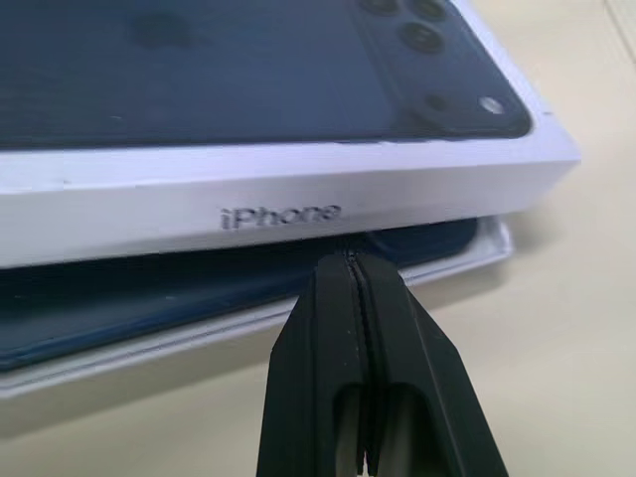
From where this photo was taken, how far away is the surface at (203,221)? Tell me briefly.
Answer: The surface at (203,221) sits 87mm from the camera.
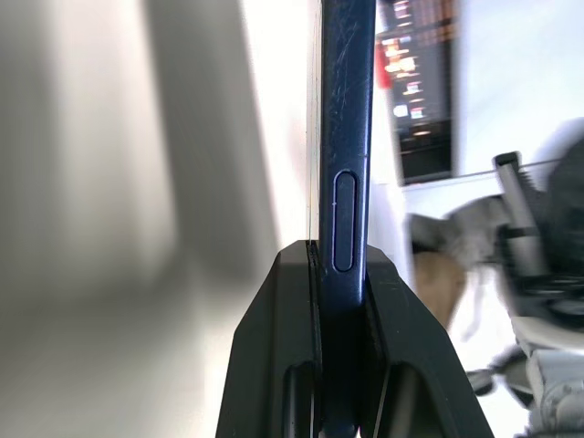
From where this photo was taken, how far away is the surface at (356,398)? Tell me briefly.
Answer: The surface at (356,398) sits 69mm from the camera.
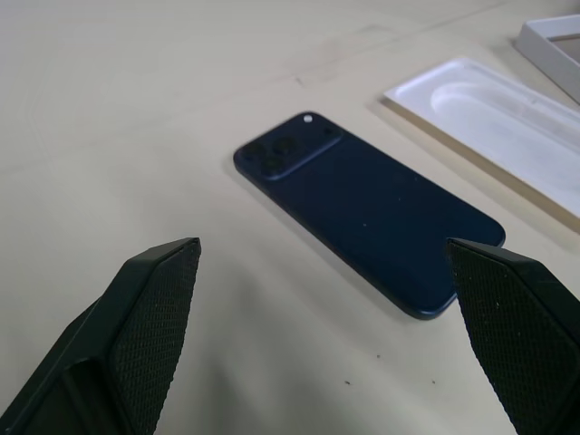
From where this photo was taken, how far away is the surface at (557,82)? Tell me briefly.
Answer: The surface at (557,82) sits 279mm from the camera.
